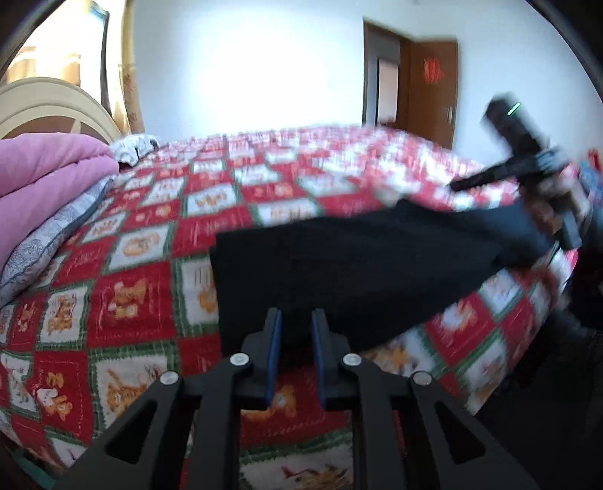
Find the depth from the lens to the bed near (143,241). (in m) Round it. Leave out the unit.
0.24

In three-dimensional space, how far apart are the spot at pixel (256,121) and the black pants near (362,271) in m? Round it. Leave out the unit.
2.36

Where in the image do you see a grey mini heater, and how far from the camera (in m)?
grey mini heater not found

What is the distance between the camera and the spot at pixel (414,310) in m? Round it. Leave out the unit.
0.17

